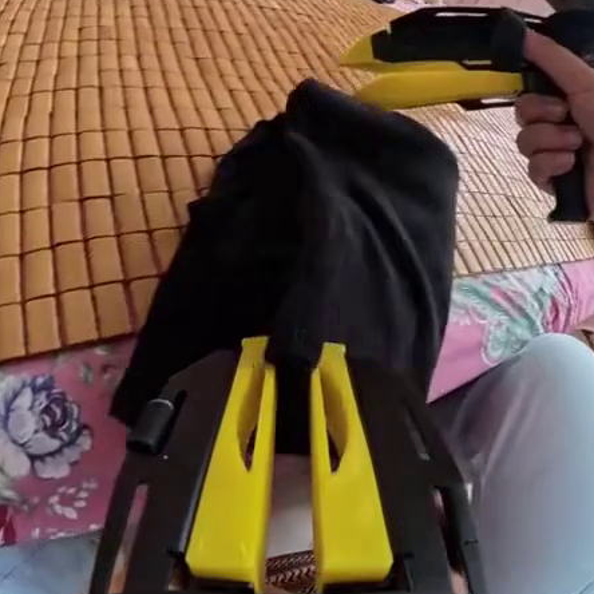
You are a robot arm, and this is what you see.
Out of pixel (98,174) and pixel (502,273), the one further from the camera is pixel (502,273).
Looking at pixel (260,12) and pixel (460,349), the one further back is pixel (260,12).
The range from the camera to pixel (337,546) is 0.060 meters.
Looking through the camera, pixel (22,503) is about 0.201 meters away.
